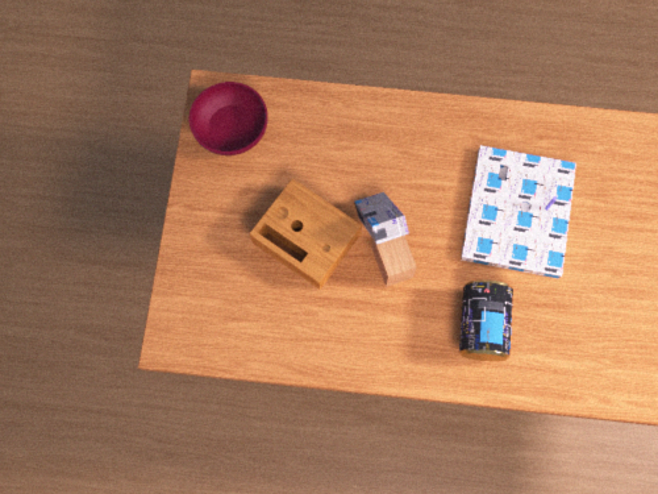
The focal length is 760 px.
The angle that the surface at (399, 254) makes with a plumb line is 90°.
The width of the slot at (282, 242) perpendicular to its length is 1.9 cm.
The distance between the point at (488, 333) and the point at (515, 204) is 23.3 cm.
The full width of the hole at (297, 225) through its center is 1.9 cm.
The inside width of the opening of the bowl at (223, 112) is 12.1 cm.
